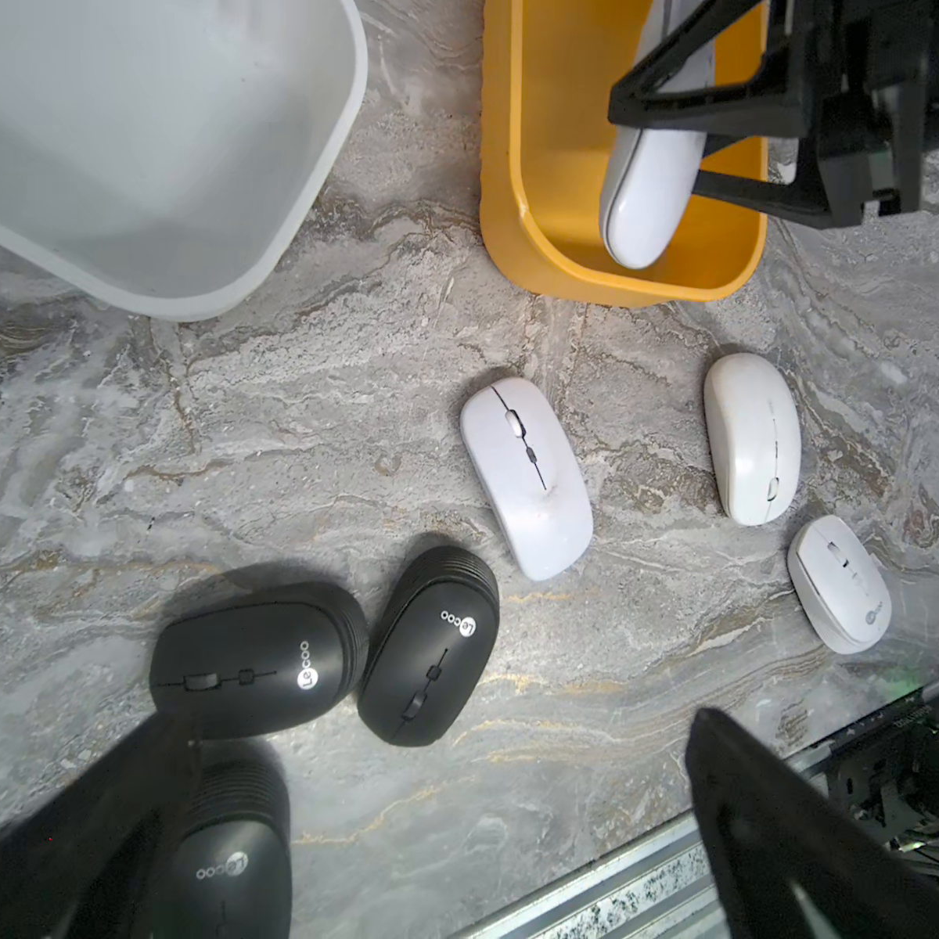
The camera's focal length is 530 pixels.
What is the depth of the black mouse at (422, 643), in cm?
27.4
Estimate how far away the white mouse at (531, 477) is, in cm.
29.1
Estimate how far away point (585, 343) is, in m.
0.333
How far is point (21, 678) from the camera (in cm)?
22.9
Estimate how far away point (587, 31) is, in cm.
33.8
